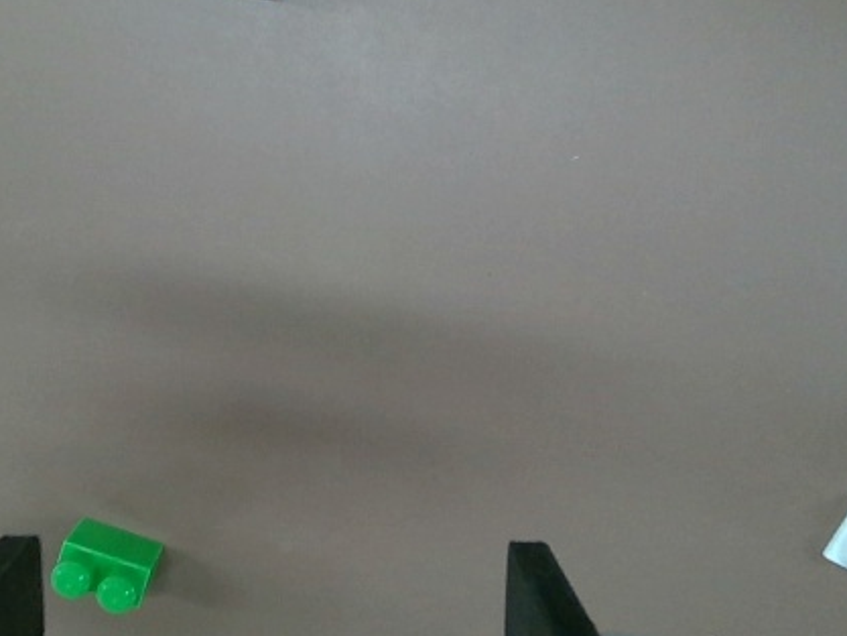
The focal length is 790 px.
Q1. how wide the green brick is?
A1. ~0.063 m

Q2. what is distance of the green brick to the camera
A2. ~0.527 m

